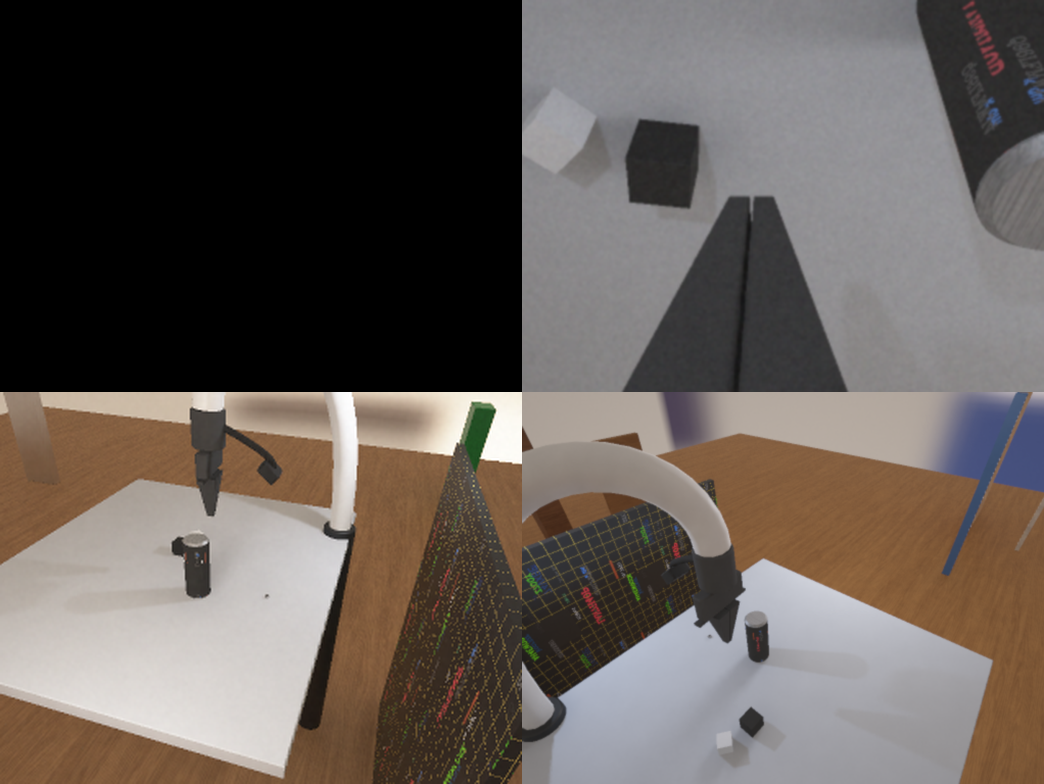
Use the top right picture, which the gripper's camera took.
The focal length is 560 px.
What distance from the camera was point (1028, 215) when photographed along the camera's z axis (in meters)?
0.170

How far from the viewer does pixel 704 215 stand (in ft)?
1.237

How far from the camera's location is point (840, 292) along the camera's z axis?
435 millimetres

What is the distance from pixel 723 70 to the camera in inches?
11.52

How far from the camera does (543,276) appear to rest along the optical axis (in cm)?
43.3

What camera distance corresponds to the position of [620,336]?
494 millimetres

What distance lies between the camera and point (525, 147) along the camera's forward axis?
299 mm

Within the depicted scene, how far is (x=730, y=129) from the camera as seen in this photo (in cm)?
32.2

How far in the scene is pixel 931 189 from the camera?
352mm
